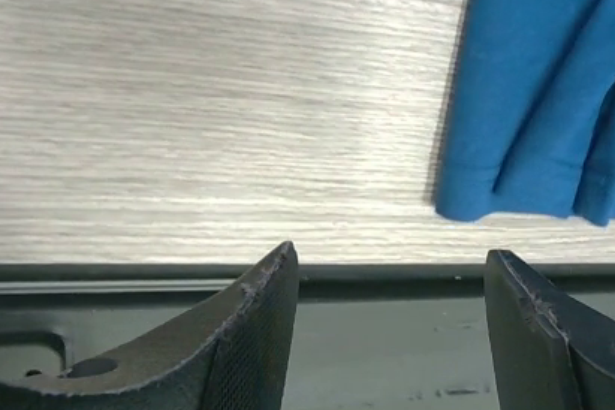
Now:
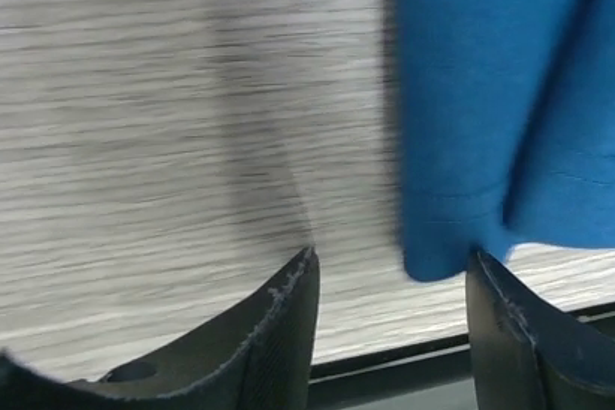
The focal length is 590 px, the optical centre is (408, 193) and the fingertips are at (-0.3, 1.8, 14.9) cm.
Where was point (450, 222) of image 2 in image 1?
[466, 182]
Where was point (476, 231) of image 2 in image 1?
[479, 190]
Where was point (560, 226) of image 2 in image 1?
[525, 197]
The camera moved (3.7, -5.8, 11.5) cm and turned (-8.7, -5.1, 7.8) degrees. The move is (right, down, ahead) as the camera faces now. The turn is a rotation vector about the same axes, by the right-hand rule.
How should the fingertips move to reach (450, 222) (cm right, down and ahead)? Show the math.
Same point in image 1: (466, 182)
Lens distortion: small
Corrected for the turn = (466, 182) rotated by (8.7, 5.1, -7.8) degrees = (513, 79)
Disparity in y = 79 - 222 = -143 px
Pixels from centre = 79 - 193 = -114 px
Depth = (focal length * move down - pixels from centre * move ahead) / disparity = (590 * (-5.8) - (-114) * 11.5) / (-143) = (-3422 - (-1311)) / (-143) = -2111 / (-143) = 14.8 cm
Right of the camera = (x - centre x) * depth / focal length = (450 - 408) * 14.8 / 590 = 1.1 cm
Down from the camera = (y - centre y) * depth / focal length = (222 - 193) * 14.8 / 590 = 0.7 cm
Offset = (right, down, depth) - fingertips = (1.1, 0.7, 14.8) - (-0.3, 1.8, 14.9) = (1.4, -1.1, -0.1) cm
Between the fingers? maybe
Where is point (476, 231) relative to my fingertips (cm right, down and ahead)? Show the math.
Same point in image 1: (479, 190)
Lens distortion: small
Corrected for the turn = (479, 190) rotated by (8.7, 5.1, -7.8) degrees = (527, 86)
Disparity in y = 86 - 231 = -145 px
Pixels from centre = 86 - 193 = -107 px
Depth = (focal length * move down - pixels from centre * move ahead) / disparity = (590 * (-5.8) - (-107) * 11.5) / (-145) = (-3422 - (-1230.5)) / (-145) = -2191.5 / (-145) = 15.1 cm
Right of the camera = (x - centre x) * depth / focal length = (476 - 408) * 15.1 / 590 = 1.7 cm
Down from the camera = (y - centre y) * depth / focal length = (231 - 193) * 15.1 / 590 = 1.0 cm
Offset = (right, down, depth) - fingertips = (1.7, 1.0, 15.1) - (-0.3, 1.8, 14.9) = (2.0, -0.8, 0.2) cm
Between the fingers? maybe
